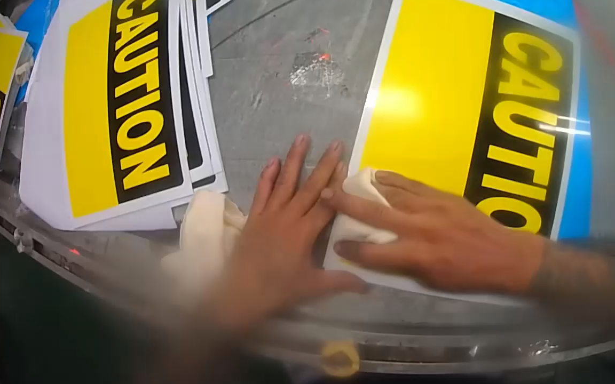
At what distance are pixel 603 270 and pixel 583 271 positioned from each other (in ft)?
0.08

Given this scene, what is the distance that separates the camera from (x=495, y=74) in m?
0.30

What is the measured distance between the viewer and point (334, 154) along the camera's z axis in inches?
12.93

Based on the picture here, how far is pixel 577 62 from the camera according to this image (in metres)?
0.28

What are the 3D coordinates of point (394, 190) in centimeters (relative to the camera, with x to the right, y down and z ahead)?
(8.1, -0.1, 29.9)

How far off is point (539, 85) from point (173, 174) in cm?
44.4

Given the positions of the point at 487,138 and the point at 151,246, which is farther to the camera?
the point at 151,246

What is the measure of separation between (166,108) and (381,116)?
10.33 inches

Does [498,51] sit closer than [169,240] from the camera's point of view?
Yes

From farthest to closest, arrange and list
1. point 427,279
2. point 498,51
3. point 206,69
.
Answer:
point 206,69, point 498,51, point 427,279

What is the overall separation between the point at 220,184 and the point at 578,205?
16.38 inches

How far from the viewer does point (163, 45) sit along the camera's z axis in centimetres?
37.8

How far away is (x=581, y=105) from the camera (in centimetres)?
27.9

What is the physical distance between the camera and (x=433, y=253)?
0.26 meters

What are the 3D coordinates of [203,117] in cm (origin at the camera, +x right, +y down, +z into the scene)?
(-12.7, -8.4, 37.0)

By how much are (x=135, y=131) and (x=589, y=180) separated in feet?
1.87

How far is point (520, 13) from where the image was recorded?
0.29 metres

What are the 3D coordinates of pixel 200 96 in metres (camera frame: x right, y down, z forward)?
(-0.133, -0.109, 0.369)

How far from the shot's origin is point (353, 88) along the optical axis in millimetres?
342

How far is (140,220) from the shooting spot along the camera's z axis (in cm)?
38.5

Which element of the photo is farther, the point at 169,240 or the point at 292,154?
the point at 169,240

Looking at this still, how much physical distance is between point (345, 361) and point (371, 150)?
0.22m

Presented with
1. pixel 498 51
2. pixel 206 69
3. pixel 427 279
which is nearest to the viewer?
pixel 427 279
